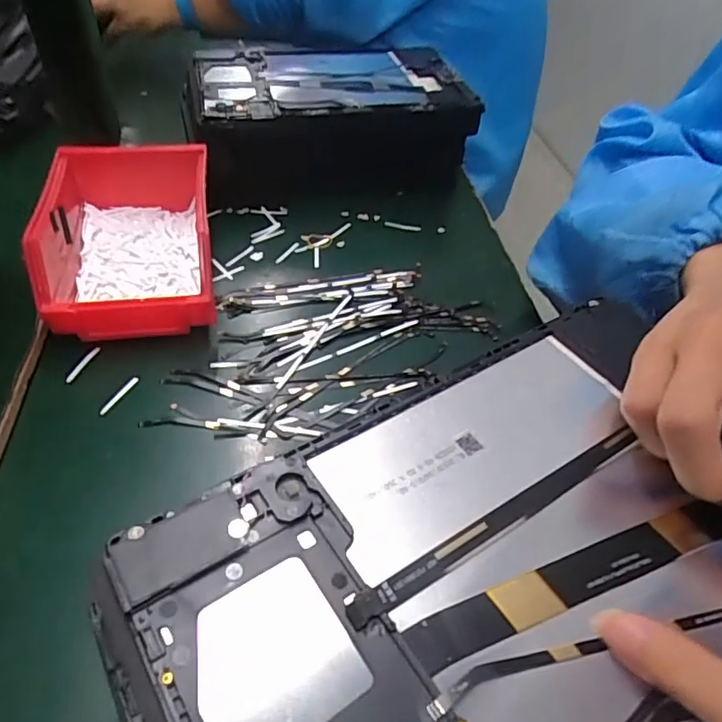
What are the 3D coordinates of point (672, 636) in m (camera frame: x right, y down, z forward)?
(0.085, 0.076, 0.152)

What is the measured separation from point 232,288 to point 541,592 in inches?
12.27

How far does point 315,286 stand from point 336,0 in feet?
1.429

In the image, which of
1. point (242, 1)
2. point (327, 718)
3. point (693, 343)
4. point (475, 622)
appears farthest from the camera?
point (242, 1)

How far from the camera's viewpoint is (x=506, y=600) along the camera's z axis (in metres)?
0.164

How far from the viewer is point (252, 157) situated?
0.456 meters

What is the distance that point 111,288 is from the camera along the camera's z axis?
370 millimetres

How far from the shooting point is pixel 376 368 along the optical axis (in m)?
0.368

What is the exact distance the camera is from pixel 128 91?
2.027 ft

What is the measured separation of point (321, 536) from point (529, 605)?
0.065m

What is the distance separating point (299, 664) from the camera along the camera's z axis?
0.477 ft

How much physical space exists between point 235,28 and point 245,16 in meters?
0.027

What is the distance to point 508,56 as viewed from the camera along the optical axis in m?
0.771

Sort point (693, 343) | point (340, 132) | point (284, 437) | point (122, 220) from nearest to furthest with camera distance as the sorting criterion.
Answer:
point (693, 343), point (284, 437), point (122, 220), point (340, 132)

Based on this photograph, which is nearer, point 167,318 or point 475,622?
point 475,622

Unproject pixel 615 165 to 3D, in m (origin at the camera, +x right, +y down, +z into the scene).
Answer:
(0.161, -0.124, 0.353)

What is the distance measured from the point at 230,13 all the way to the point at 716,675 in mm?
786

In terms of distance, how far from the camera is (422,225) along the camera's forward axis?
488 millimetres

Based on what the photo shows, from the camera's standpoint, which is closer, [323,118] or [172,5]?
[323,118]

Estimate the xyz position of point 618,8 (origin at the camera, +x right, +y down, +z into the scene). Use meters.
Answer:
(0.413, -0.566, 0.892)

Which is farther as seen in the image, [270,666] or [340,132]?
[340,132]

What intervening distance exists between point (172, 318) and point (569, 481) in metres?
0.259

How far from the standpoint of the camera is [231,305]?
39.5cm
